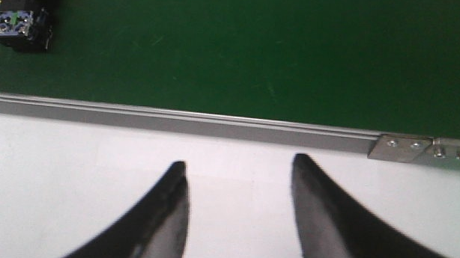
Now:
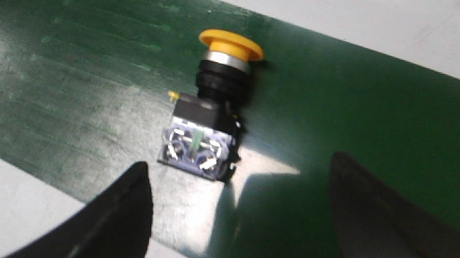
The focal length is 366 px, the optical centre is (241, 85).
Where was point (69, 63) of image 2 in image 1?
out of view
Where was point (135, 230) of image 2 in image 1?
on the gripper
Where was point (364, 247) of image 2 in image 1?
on the gripper
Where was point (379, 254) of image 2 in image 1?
on the gripper
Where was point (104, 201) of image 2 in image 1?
on the gripper
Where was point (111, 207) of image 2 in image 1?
on the gripper
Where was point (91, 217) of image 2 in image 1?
on the gripper
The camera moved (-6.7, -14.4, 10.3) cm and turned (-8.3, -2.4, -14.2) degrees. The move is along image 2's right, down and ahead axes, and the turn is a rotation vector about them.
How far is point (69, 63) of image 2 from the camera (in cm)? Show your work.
In image 1: out of view, so can't triangulate
Estimated depth ≈ 23.0 cm
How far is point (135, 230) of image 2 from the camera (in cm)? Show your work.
In image 1: it moves with the camera, so can't triangulate
Estimated depth ≈ 9.8 cm
